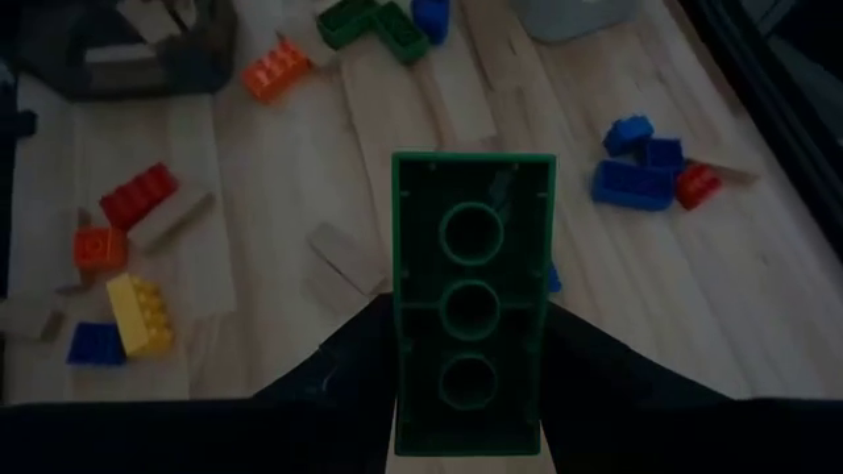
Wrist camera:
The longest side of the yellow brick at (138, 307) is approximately 7 centimetres.
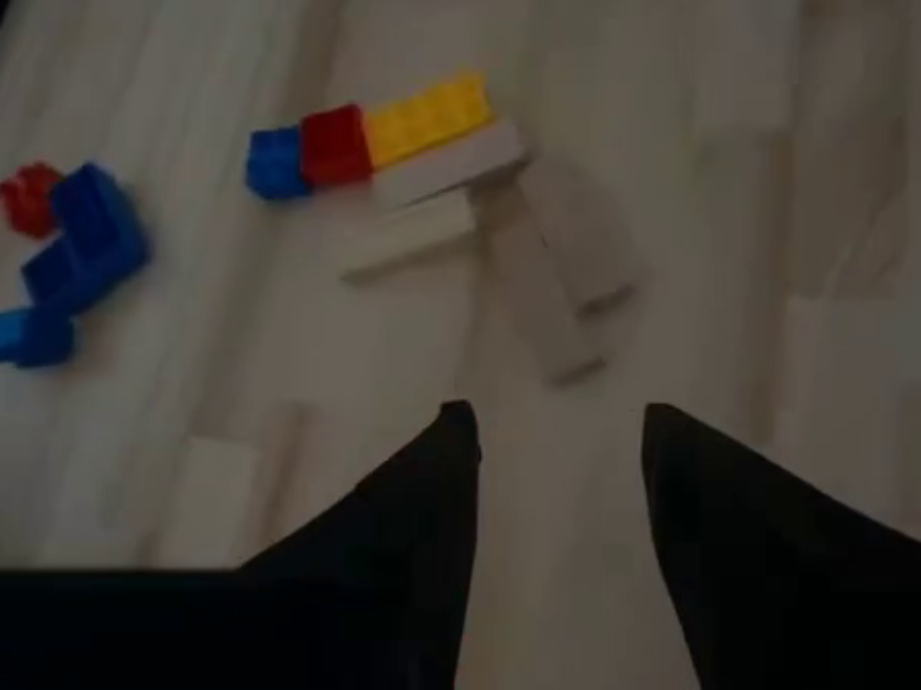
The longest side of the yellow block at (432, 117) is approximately 6 centimetres.
